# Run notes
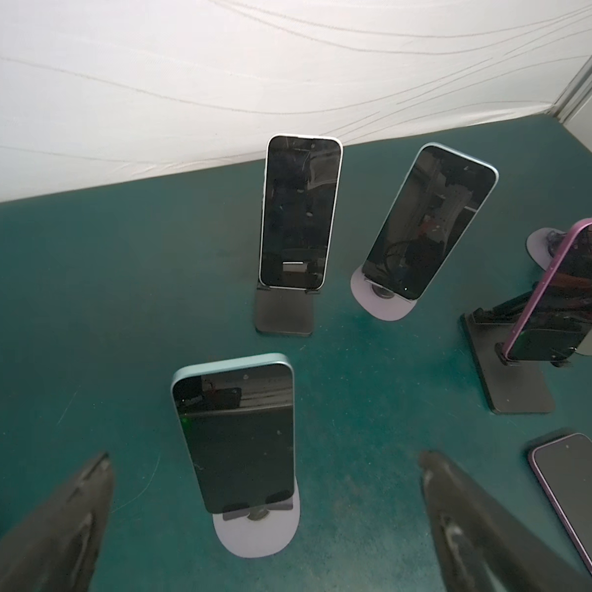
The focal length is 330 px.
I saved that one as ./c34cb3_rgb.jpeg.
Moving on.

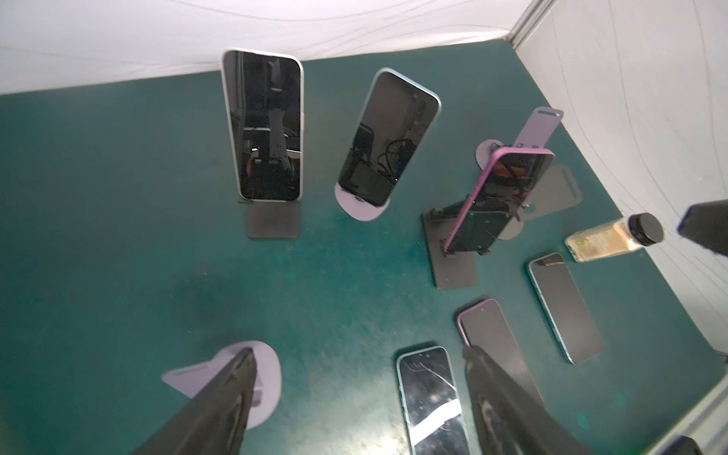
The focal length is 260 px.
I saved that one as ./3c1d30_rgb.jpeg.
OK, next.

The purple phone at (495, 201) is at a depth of 0.288 meters.
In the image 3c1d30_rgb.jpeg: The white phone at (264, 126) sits 0.263 meters from the camera.
